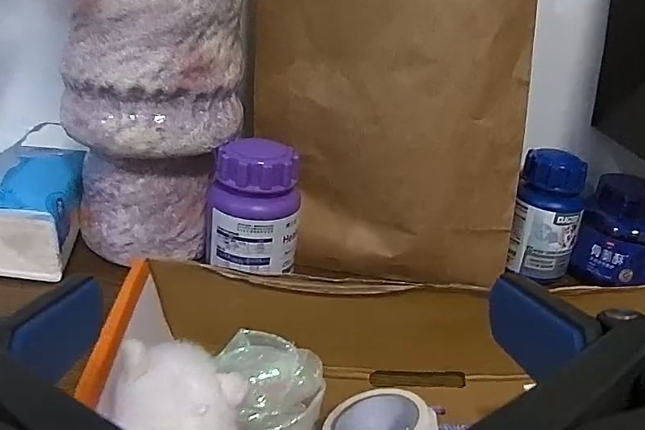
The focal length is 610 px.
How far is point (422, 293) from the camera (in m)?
0.314
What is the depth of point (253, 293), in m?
0.314
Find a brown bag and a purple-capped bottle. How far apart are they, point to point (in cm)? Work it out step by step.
Brown bag: at (393, 32), depth ≈ 40.1 cm
Purple-capped bottle: at (254, 201), depth ≈ 38.4 cm
Gap in the image plane ≈ 14.4 cm
Depth gap = 40.1 - 38.4 = 1.7 cm
Straight-line distance = √(gap in the image plane² + depth gap²) = √(14.4² + 1.7²) = 14.5 cm
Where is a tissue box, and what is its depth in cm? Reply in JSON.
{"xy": [15, 226], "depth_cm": 37.2}
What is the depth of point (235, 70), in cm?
41.0
